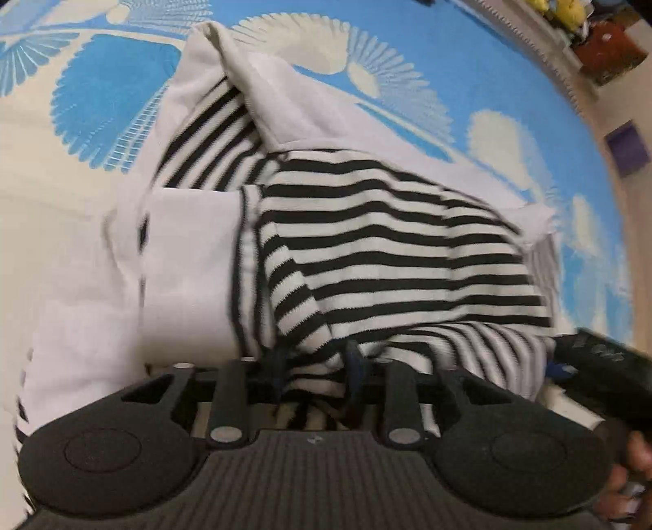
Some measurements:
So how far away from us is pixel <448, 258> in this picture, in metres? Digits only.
0.212
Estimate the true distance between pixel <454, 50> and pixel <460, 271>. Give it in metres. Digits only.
0.407
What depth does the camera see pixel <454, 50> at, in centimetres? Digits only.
35.8
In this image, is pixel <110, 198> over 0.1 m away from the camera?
Yes
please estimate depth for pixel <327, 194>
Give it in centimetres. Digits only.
18.6
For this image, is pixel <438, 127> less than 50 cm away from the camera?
Yes
